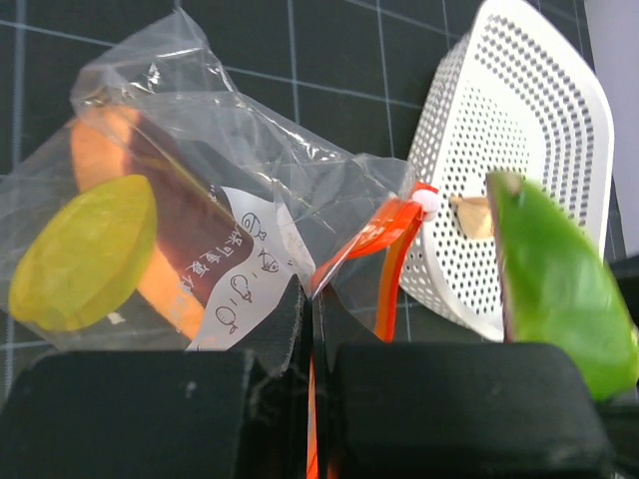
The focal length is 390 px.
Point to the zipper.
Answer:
(384, 235)

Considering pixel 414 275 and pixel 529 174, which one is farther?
pixel 529 174

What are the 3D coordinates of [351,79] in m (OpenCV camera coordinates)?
(0.032, -0.164, 0.396)

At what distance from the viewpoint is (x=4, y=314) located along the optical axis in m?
0.239

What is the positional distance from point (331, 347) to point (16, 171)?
0.886ft

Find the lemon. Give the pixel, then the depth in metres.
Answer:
(85, 250), 0.232 metres

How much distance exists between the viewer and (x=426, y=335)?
393 millimetres

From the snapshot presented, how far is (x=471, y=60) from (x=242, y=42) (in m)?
0.206

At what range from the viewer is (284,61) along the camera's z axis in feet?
1.184

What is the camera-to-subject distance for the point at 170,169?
24.6 cm

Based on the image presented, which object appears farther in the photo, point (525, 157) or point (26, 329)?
point (525, 157)

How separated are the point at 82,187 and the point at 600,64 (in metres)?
0.827

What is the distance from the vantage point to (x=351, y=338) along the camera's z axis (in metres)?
0.089

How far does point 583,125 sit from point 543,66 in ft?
0.295

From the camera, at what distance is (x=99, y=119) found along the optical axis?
257 mm

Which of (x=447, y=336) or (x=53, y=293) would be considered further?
(x=447, y=336)

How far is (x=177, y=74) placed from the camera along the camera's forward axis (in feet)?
0.956

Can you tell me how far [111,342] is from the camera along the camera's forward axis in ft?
0.809

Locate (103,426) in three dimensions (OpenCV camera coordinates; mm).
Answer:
(-17, 15, 30)
